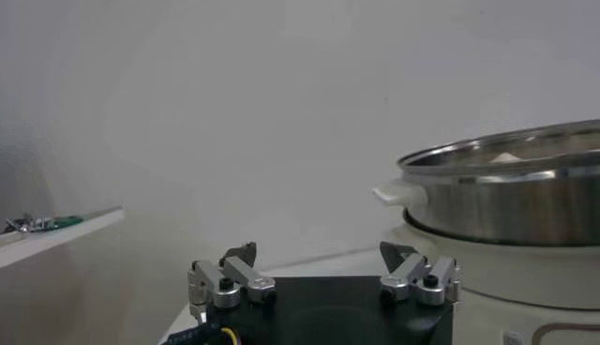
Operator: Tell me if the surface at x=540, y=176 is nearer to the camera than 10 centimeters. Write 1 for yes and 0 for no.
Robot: 0
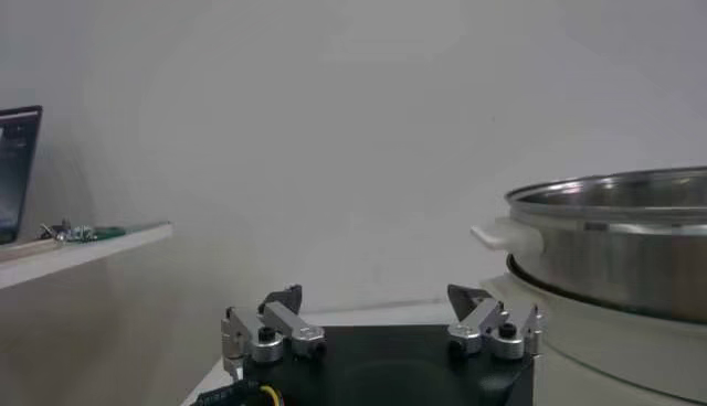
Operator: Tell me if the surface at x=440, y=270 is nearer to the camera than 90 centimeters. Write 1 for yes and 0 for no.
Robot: 1
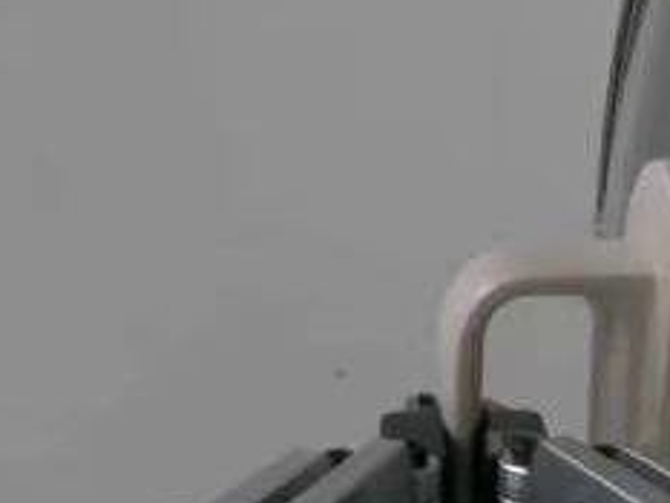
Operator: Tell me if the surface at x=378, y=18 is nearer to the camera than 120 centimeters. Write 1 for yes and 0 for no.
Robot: 1
